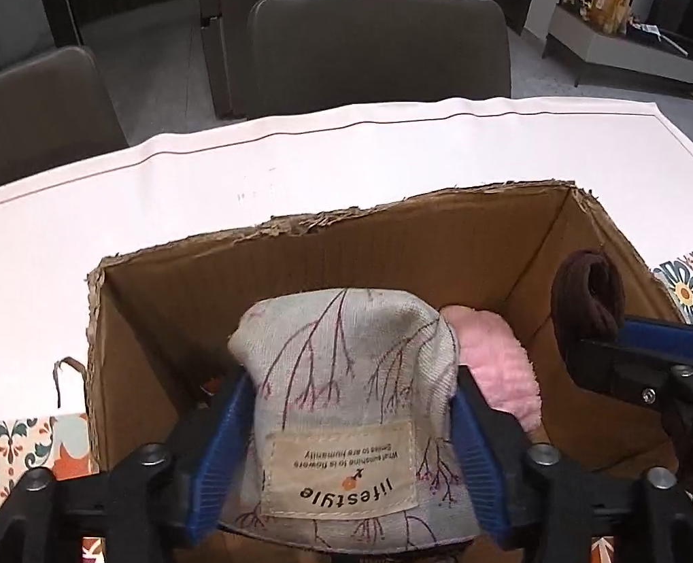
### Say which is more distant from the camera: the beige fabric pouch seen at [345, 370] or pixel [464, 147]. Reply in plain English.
For the beige fabric pouch seen at [345, 370] versus pixel [464, 147], the deeper object is pixel [464, 147].

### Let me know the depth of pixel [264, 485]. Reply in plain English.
In this image, the depth of pixel [264, 485] is roughly 10.5 centimetres.

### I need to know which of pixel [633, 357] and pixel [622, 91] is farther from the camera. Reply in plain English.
Measured from the camera, the farther of pixel [633, 357] and pixel [622, 91] is pixel [622, 91].

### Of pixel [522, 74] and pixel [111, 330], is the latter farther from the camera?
No.

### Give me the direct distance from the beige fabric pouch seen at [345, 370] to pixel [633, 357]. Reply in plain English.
Between the beige fabric pouch seen at [345, 370] and pixel [633, 357], the distance is 9.0 centimetres.

